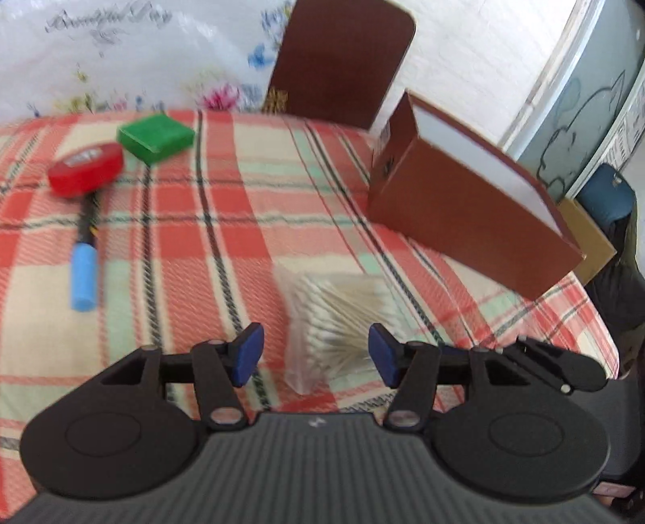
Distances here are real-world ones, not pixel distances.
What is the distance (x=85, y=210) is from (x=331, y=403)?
0.208 m

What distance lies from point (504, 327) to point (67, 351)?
1.202 ft

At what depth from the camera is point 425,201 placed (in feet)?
0.877

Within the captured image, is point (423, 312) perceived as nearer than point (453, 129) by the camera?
Yes

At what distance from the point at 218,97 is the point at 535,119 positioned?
32.15 inches

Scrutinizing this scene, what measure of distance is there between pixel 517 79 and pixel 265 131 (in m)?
0.661

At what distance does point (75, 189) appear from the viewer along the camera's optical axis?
6.47 inches

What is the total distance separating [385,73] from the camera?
411mm

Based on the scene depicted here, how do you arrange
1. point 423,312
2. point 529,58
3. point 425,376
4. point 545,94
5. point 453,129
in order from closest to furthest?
point 425,376 → point 423,312 → point 453,129 → point 529,58 → point 545,94

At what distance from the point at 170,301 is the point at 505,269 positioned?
0.338 metres

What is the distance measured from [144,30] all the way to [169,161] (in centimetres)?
19.0

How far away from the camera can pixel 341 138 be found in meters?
0.403

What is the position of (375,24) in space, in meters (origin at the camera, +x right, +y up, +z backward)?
(0.090, 0.345, -0.338)

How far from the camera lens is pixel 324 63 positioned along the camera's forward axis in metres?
0.368

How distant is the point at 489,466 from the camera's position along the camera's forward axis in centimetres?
4.0

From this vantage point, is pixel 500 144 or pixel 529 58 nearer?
pixel 529 58

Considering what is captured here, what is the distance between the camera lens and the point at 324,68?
374 millimetres

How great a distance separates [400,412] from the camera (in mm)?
60

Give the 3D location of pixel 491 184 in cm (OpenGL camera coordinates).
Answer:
(16.1, 6.7, -23.3)

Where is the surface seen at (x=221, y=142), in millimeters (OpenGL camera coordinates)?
(-99, 125, -294)

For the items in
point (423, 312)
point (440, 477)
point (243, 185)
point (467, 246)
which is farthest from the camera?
point (467, 246)

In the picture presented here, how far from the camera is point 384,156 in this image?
0.322 m

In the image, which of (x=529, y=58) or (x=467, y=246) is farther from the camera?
(x=529, y=58)
